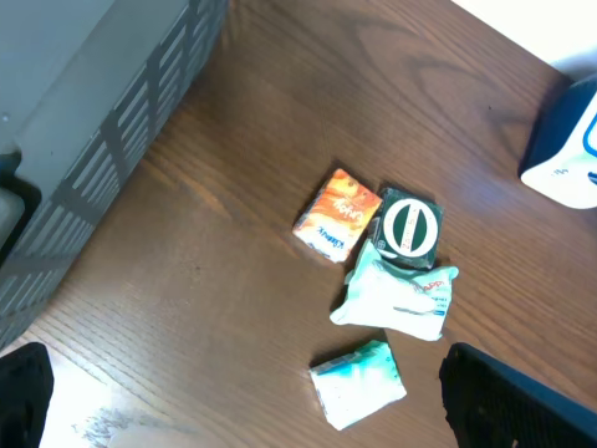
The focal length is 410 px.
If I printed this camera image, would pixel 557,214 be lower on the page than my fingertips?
no

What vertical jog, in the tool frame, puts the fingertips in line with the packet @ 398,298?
14.8 cm down

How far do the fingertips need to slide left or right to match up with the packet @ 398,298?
14.1 cm right

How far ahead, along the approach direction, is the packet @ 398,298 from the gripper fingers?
22.8 cm

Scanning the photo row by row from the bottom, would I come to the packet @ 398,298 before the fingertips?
no

